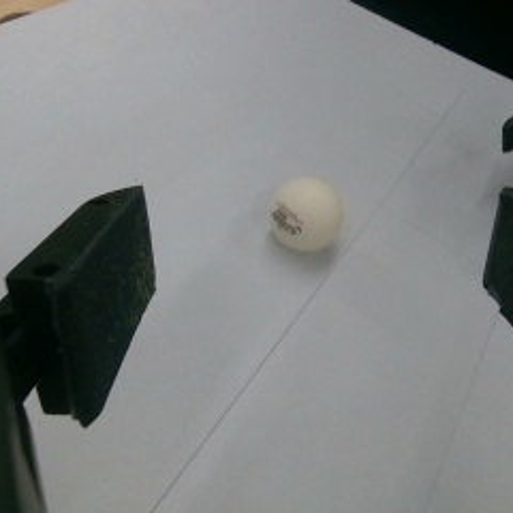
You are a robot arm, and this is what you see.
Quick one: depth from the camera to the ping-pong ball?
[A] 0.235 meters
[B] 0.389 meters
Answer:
[A]
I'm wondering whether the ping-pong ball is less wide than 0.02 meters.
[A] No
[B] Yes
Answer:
[A]
